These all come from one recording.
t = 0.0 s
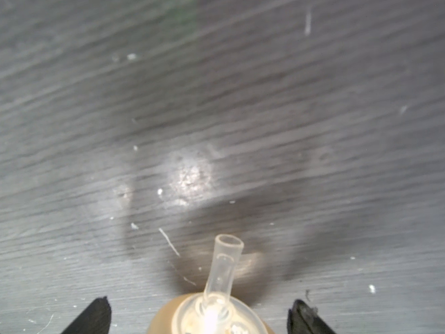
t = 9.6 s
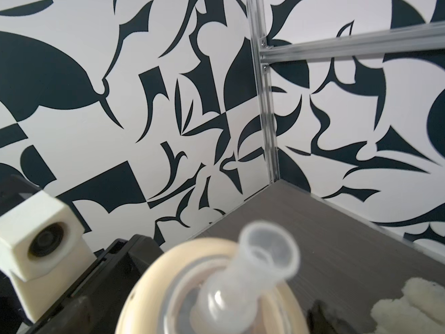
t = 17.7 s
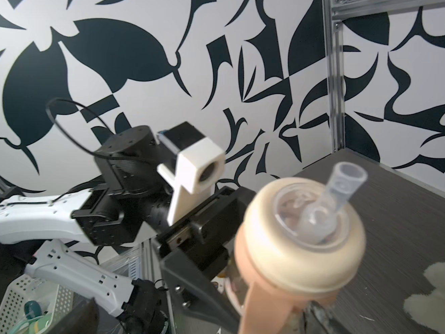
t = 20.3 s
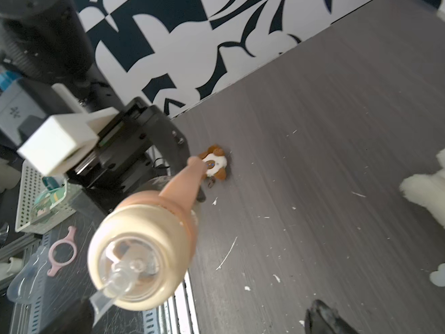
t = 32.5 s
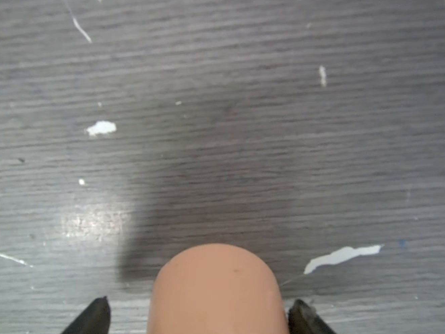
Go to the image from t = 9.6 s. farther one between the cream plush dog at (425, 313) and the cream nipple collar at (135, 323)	cream plush dog
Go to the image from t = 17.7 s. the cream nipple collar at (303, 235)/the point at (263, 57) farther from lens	point at (263, 57)
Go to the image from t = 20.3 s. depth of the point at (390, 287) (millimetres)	369
